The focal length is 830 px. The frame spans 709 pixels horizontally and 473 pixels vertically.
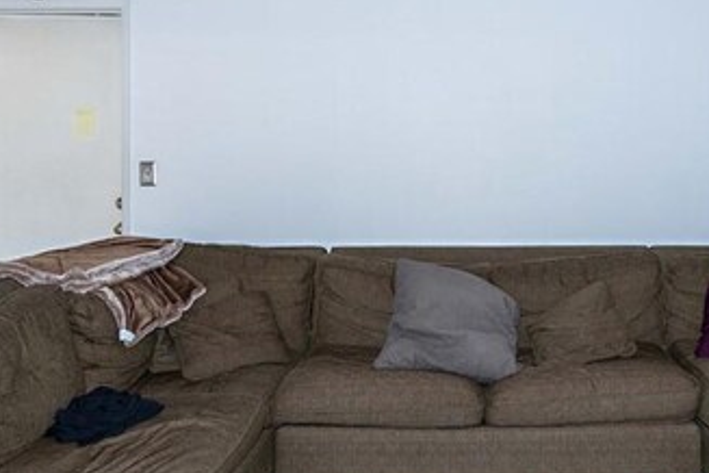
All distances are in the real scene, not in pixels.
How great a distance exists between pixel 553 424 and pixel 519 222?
127 centimetres

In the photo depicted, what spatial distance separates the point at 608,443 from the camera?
10.1 feet

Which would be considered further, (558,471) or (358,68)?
(358,68)

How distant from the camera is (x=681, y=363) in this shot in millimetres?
3313

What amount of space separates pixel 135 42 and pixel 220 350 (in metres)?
1.75

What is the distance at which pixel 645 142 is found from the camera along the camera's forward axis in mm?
3964

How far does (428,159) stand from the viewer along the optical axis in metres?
4.13

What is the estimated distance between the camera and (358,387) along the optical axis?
318cm

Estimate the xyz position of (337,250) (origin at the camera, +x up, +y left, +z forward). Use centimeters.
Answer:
(-6, 7, 396)

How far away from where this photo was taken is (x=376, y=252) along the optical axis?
12.8 ft

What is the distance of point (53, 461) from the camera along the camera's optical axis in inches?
100

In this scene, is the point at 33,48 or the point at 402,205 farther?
the point at 33,48

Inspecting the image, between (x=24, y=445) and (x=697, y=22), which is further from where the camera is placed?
(x=697, y=22)

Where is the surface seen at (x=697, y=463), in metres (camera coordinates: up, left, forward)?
(-0.87, -1.31, 3.05)

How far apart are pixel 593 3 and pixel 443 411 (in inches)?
85.1

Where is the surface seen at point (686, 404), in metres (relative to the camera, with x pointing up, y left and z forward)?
(-0.64, -1.26, 3.03)

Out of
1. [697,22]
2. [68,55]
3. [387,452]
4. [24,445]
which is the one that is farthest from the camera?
[68,55]

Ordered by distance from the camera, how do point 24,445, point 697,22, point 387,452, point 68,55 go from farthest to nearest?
point 68,55, point 697,22, point 387,452, point 24,445

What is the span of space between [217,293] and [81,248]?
0.58 metres

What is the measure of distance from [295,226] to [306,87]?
27.5 inches

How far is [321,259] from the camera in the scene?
3809mm

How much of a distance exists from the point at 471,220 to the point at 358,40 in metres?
1.06

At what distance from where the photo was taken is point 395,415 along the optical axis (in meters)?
3.15
